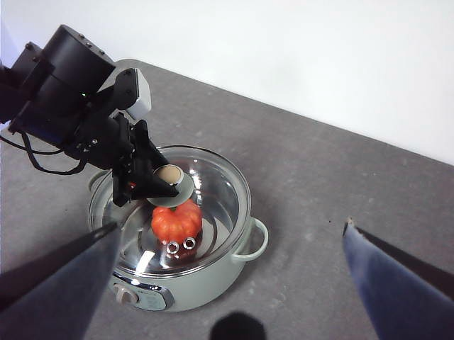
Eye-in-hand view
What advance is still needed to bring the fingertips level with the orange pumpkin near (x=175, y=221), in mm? 315
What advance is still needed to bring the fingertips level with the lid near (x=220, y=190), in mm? 391
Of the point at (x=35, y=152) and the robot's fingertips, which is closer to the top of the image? The point at (x=35, y=152)
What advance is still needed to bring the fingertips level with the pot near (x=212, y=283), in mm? 248
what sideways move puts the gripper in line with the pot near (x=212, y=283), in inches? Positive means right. -1.1
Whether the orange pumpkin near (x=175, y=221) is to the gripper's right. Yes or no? No
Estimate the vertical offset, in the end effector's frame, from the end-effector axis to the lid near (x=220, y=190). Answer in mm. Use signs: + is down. 164
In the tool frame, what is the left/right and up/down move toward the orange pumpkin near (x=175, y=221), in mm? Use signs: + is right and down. (-87, 181)
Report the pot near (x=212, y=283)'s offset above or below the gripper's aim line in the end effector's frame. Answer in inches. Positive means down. 9.6
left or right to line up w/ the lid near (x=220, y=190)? left
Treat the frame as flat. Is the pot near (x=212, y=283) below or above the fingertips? Below
